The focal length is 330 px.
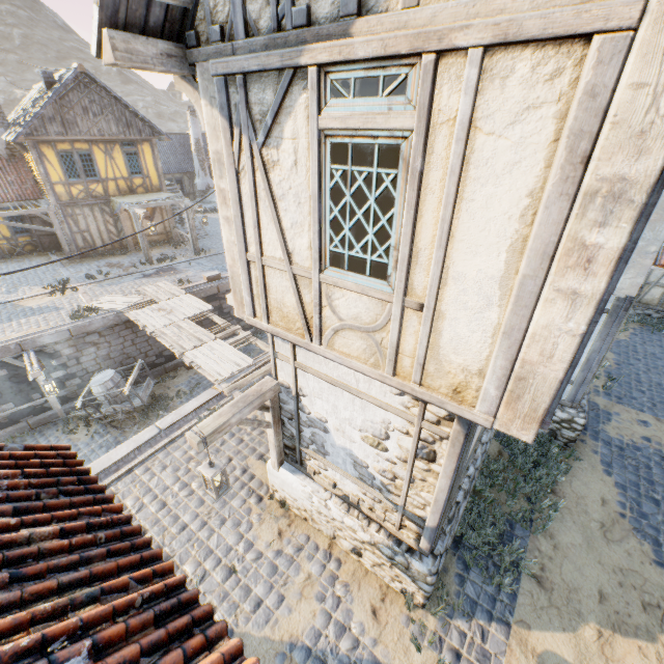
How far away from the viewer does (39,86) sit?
22.1m

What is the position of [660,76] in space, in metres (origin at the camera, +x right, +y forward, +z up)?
(1.70, 1.72, 1.33)

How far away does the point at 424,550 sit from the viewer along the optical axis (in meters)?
4.90

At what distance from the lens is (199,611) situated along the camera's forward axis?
2670 mm

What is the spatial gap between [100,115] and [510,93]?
22015 mm

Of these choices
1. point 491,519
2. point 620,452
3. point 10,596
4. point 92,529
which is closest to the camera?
point 10,596

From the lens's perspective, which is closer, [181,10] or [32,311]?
[181,10]

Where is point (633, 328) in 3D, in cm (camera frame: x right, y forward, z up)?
(1172, 1291, 14)

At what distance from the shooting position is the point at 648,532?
6.27 meters

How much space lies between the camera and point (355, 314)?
3.61 meters

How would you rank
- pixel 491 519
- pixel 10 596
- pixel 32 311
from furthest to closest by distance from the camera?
1. pixel 32 311
2. pixel 491 519
3. pixel 10 596

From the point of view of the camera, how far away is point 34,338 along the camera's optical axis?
11781 mm

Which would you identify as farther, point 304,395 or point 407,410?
point 304,395

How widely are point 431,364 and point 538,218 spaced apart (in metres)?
1.58

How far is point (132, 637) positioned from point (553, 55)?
458 centimetres

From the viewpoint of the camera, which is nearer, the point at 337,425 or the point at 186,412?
the point at 337,425

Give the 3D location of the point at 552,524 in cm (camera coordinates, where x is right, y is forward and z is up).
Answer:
(424, 638, -370)

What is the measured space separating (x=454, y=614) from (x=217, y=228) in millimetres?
25717

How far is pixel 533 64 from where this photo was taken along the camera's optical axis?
1.98m

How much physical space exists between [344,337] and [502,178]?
2174 mm

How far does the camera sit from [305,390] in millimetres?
5086

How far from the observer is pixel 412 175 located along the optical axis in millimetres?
2621

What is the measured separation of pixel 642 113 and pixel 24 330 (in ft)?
54.9
